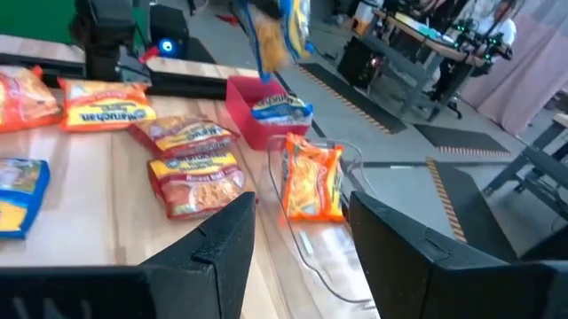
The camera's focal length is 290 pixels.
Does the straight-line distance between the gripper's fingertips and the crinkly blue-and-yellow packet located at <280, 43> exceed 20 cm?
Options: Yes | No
Yes
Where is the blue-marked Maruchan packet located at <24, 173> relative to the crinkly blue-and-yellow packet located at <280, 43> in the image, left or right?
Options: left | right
left
